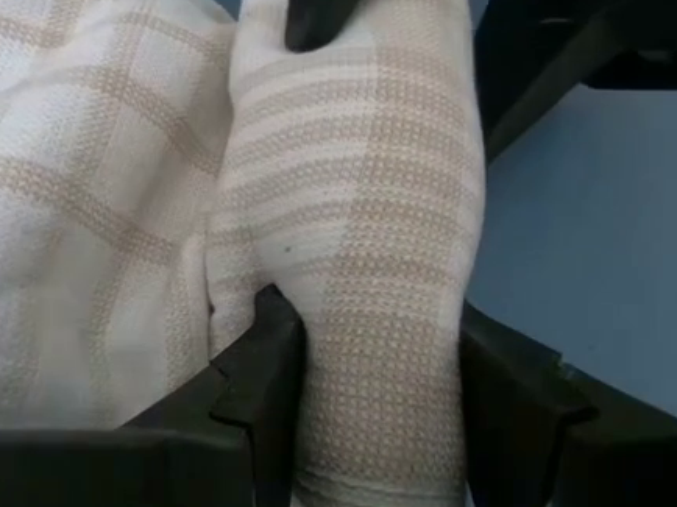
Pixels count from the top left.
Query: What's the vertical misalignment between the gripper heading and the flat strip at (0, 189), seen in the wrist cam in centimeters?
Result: Up: 3.2cm
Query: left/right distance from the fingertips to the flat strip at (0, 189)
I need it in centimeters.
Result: Left: 6.9cm
